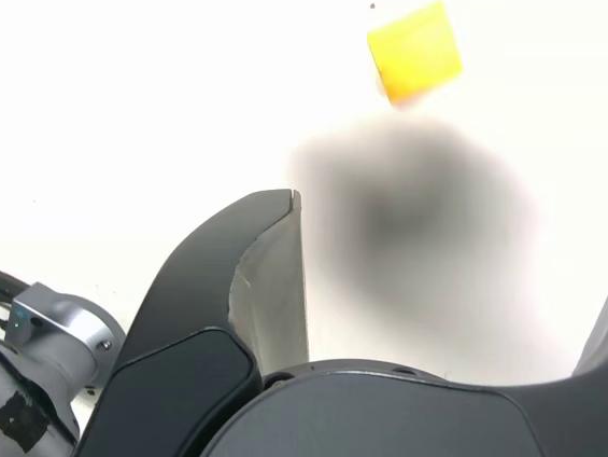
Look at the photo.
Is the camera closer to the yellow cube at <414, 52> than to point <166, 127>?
Yes
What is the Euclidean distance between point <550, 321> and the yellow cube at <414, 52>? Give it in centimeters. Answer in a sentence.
Point <550, 321> and the yellow cube at <414, 52> are 22.3 cm apart.
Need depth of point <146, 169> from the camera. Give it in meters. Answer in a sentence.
Looking through the camera, point <146, 169> is about 0.316 m away.
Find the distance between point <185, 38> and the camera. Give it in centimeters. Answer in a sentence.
The camera sees point <185, 38> at a depth of 27.4 cm.
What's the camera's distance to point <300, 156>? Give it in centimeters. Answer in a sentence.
Along the camera's viewing axis, point <300, 156> is 29.5 cm out.
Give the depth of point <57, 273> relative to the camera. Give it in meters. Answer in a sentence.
The distance from the camera to point <57, 273> is 0.369 m.
